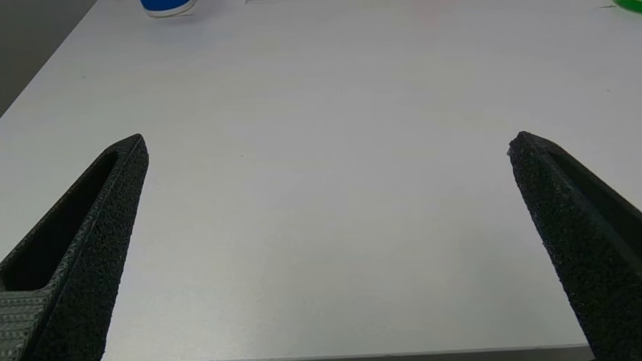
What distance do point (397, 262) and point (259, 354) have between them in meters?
0.085

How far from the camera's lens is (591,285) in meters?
0.090

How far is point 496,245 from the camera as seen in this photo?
25.2cm

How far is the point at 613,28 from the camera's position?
0.400m

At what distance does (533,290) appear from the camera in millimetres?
232

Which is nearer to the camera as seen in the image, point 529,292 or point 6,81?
point 529,292

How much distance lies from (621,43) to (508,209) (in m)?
0.221

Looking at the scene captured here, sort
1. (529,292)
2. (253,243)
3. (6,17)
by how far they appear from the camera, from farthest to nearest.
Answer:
(6,17)
(253,243)
(529,292)

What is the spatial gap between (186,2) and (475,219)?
1.317 feet

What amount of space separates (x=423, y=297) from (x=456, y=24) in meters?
0.292

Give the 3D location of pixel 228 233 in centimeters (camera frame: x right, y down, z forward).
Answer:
(-5.5, 3.1, 27.3)

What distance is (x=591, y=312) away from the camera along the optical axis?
0.298 ft

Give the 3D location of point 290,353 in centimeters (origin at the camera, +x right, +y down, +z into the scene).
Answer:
(-1.4, 8.1, 21.9)

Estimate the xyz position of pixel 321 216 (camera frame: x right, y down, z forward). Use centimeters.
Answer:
(0.0, 2.1, 27.5)

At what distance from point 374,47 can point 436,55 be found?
0.183 feet

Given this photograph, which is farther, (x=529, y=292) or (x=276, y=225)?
(x=276, y=225)

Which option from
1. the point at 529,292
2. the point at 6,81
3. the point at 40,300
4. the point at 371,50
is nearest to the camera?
the point at 40,300

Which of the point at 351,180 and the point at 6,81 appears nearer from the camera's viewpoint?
the point at 351,180

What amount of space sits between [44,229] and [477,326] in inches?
7.69

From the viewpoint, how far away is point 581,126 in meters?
0.314

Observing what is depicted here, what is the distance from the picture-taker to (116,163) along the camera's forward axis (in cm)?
10.3

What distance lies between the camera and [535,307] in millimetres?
226

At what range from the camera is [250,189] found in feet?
0.972
